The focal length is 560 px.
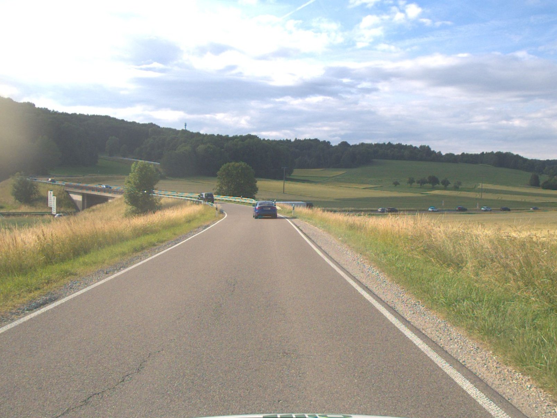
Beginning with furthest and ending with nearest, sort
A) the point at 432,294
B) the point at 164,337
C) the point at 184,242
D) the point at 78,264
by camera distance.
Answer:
the point at 184,242, the point at 78,264, the point at 432,294, the point at 164,337

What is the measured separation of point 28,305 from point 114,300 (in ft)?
4.19

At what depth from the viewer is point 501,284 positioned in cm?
952

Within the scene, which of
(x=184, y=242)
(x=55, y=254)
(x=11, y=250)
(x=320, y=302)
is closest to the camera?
(x=320, y=302)

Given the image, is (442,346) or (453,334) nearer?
(442,346)

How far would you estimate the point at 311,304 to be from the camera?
28.5 feet

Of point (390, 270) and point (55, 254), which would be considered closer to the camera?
point (390, 270)

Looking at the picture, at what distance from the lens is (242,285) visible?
417 inches

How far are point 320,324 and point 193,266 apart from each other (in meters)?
7.06

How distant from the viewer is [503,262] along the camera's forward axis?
10.5 m

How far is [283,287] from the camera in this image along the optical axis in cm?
1044

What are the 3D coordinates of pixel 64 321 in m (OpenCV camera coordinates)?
(-2.79, 1.40, 7.34)

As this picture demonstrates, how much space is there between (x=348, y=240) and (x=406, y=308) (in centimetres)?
1387

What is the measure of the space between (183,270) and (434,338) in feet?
24.4

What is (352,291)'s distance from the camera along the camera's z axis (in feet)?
33.1

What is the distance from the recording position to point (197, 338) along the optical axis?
21.2 ft

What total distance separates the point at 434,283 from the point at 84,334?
20.7 feet

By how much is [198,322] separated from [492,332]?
144 inches

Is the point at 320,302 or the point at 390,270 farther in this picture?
the point at 390,270

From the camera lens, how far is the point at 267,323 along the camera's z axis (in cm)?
736

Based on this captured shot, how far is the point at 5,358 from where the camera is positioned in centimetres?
552

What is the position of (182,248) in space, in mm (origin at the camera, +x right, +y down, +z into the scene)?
(-3237, 1274, 18977)

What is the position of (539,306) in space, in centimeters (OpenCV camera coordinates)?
(380, 134, 818)
